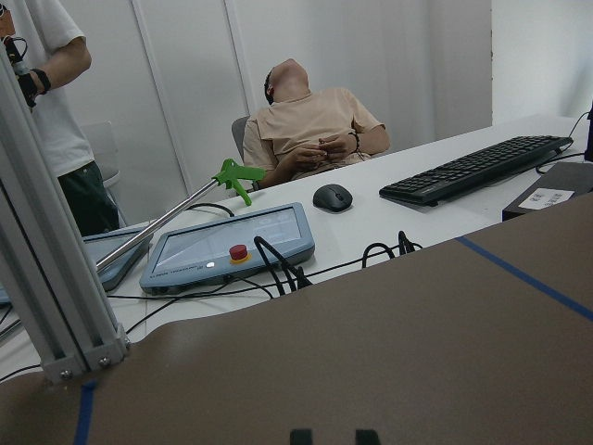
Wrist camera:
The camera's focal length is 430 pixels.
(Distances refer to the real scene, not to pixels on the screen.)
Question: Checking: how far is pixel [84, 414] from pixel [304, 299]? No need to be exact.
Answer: 214 millimetres

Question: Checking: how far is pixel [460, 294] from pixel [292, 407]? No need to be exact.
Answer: 189 millimetres

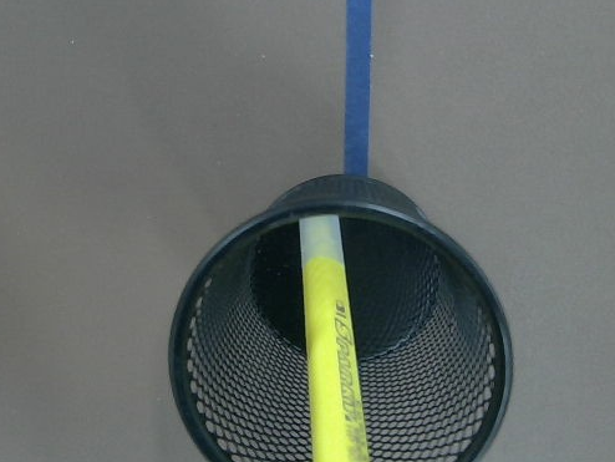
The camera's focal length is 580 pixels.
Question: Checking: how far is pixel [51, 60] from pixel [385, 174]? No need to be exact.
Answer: 147 millimetres

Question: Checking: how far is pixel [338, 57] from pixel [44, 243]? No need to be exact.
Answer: 150 millimetres

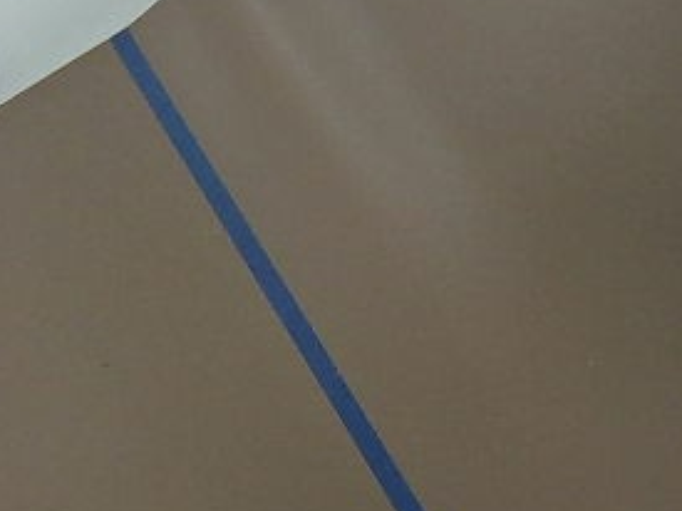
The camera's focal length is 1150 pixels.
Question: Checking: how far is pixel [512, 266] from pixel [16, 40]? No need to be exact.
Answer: 332 millimetres

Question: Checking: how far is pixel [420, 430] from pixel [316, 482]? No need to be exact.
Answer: 50 millimetres

